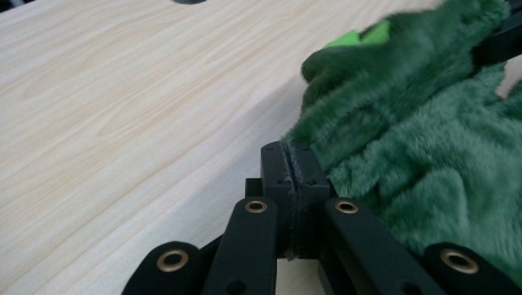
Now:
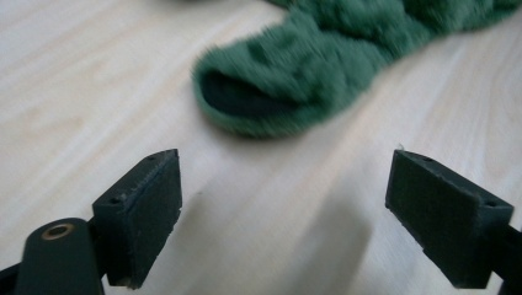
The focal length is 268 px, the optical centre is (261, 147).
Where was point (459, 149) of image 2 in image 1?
out of view
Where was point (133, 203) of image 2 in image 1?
on the gripper
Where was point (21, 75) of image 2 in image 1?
out of view
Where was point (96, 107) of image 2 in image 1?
out of view
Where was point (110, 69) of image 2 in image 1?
out of view
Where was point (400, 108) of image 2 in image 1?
out of view
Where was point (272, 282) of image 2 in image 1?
out of view
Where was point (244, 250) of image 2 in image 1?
out of view
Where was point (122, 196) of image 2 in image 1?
on the gripper
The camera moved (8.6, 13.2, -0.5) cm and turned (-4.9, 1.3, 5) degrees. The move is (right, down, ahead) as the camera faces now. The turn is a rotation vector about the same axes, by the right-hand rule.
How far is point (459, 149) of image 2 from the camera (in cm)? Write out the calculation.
In image 1: out of view, so can't triangulate
Depth by eye ≈ 12.7 cm
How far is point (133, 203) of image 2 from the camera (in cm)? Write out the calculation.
In image 1: it moves with the camera, so can't triangulate
Depth by eye ≈ 5.8 cm
